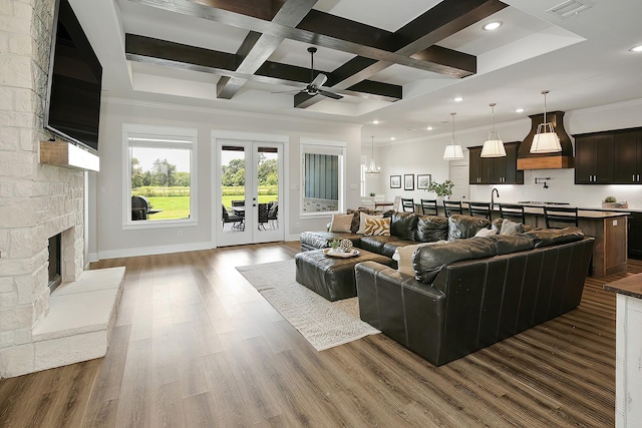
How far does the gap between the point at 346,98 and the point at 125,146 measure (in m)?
4.37

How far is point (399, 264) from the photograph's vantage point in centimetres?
288

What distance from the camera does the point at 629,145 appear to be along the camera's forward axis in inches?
249

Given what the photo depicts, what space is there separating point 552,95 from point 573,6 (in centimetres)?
354

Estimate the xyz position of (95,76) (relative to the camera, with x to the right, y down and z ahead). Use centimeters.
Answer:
(-248, -151, 372)

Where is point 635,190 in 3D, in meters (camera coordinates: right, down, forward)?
(6.00, -0.44, 6.46)

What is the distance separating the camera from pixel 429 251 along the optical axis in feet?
8.05

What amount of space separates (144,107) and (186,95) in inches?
37.9

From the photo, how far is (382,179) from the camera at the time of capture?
13.0 meters

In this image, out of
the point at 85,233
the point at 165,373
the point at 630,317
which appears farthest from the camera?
the point at 85,233

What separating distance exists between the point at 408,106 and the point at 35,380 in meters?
6.71

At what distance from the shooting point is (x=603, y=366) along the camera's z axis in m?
2.50

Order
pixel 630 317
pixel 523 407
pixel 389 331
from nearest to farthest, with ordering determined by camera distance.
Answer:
pixel 630 317 < pixel 523 407 < pixel 389 331

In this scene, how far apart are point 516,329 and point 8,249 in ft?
13.1

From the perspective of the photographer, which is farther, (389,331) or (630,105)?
(630,105)

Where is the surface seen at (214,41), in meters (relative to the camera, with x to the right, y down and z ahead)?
(-1.41, -2.27, 4.45)

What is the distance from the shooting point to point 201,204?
276 inches

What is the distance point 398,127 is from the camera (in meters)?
9.24

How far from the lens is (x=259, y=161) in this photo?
7625 mm

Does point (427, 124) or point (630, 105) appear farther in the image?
point (427, 124)

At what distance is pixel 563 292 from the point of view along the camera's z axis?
336cm

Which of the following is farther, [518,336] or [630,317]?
[518,336]

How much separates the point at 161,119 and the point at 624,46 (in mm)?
7024
